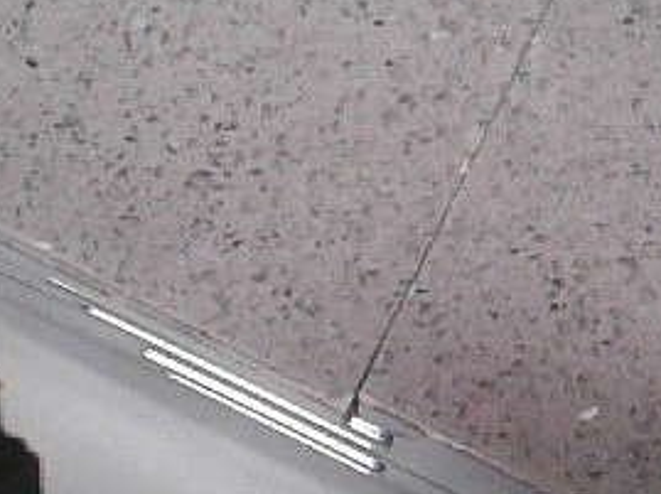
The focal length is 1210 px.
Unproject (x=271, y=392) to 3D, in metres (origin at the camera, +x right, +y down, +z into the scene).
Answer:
(-0.013, 0.032, 0.276)

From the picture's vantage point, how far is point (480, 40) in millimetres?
282

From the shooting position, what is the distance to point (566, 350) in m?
0.265

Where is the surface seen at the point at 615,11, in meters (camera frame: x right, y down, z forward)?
(0.068, -0.056, 0.283)

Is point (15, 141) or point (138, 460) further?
point (138, 460)

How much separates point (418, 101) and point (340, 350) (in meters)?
0.060

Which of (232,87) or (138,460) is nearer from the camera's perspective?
(232,87)

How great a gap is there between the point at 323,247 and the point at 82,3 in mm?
82

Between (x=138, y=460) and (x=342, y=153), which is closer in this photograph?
(x=342, y=153)

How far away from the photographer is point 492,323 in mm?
267

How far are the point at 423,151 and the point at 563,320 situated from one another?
0.162 feet

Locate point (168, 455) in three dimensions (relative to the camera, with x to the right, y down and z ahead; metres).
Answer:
(-0.145, 0.187, 1.137)

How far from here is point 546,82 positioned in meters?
0.279

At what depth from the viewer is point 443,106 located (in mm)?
278

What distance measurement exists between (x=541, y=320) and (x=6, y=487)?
0.558ft

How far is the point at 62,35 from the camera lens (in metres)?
0.285

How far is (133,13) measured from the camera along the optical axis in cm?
28.5

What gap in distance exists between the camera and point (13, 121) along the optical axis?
28.0cm

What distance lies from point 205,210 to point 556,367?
0.085 meters

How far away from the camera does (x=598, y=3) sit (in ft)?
0.930

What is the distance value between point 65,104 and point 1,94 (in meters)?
0.015
